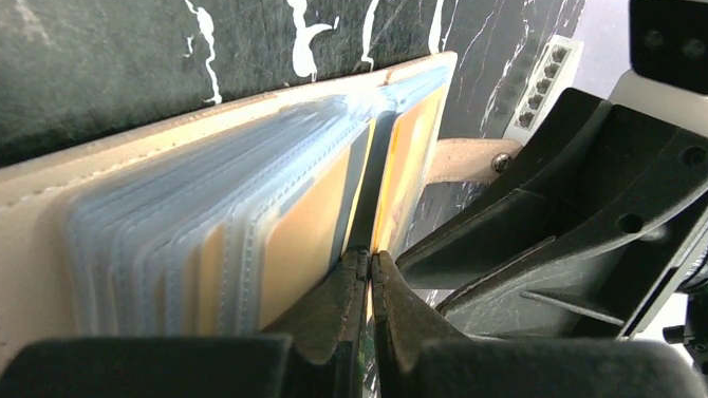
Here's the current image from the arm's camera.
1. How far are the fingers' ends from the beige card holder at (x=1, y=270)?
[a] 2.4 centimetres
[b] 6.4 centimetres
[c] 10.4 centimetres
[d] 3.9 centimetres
[c] 10.4 centimetres
